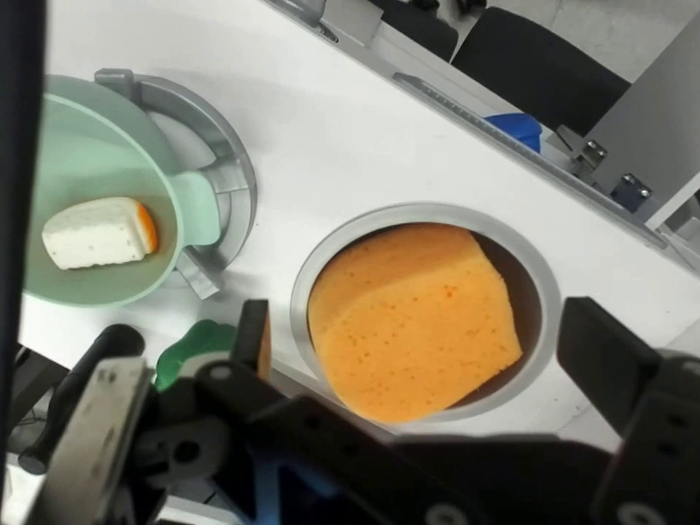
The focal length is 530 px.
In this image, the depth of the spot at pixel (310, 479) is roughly 8.2 cm.
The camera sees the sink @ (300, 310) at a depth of 34.5 cm.
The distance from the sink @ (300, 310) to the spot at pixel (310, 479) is 26.4 cm.
